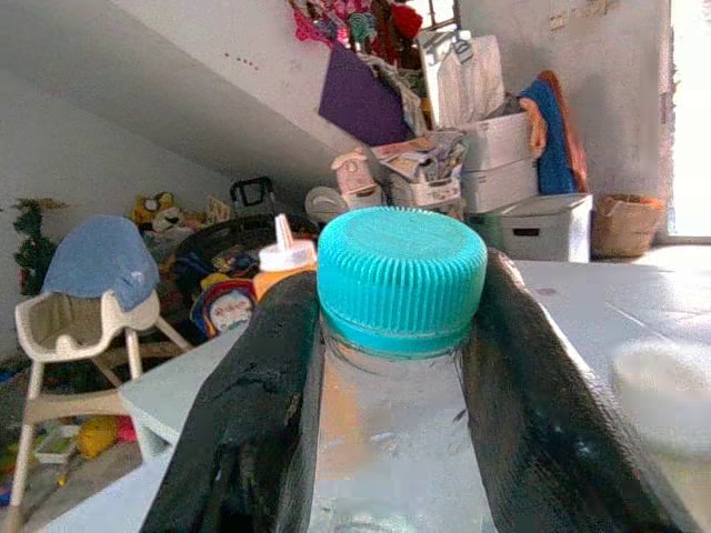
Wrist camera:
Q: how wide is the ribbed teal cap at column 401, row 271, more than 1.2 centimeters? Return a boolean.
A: true
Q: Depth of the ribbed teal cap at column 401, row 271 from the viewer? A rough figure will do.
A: 7 centimeters
